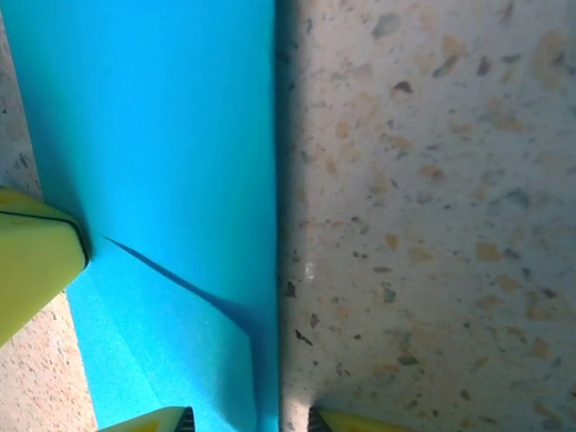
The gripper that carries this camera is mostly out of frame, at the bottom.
What's the distance from my viewpoint to the blue paper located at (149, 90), in centimetres? Return JSON.
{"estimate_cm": 8.9}

Could you tell me the side and height adjustment to line the gripper up with the blue paper, in centimetres? Return JSON. Use signs: + is left and down.
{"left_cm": 2.1, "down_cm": -6.5}

